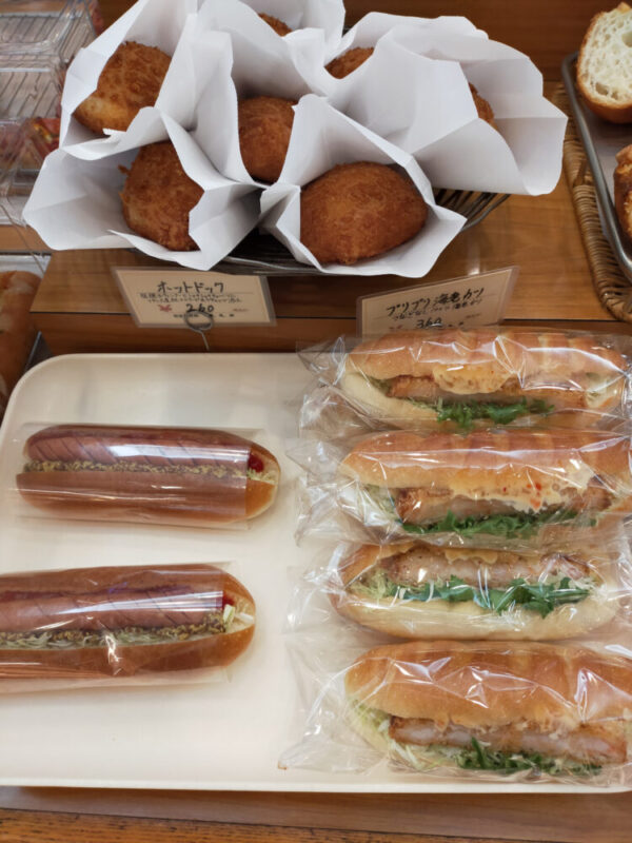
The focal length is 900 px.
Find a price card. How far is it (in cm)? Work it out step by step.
Pixel: (195, 297)
Opposite edges: (121, 291), (271, 304)
Size in the image = sqrt((271 - 121)^2 + (304 - 291)^2) = 151 px
Physical size ≈ 9.2 cm
Distance from the camera = focal length * physical size / size in the image = 900 * 9.2 / 151 = 54.8 cm
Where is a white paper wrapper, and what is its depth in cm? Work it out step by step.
Pixel: (98, 203)
Opposite edges: (31, 195), (258, 206)
Size in the image = sqrt((258 - 31)^2 + (206 - 195)^2) = 227 px
Physical size ≈ 13.2 cm
Distance from the camera = focal length * physical size / size in the image = 900 * 13.2 / 227 = 52.3 cm
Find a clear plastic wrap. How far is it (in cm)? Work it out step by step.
Pixel: (145, 474)
Opposite edges: (17, 468), (278, 481)
Size in the image = sqrt((278 - 17)^2 + (481 - 468)^2) = 261 px
Physical size ≈ 15.5 cm
Distance from the camera = focal length * physical size / size in the image = 900 * 15.5 / 261 = 53.4 cm
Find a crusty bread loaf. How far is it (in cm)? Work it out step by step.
Pixel: (462, 611)
Opposite edges: (332, 590), (610, 620)
Size in the image = sqrt((610 - 332)^2 + (620 - 590)^2) = 280 px
Physical size ≈ 15.0 cm
Distance from the camera = focal length * physical size / size in the image = 900 * 15.0 / 280 = 48.2 cm
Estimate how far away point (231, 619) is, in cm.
48.8
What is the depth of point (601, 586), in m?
0.49
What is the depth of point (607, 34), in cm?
59.6
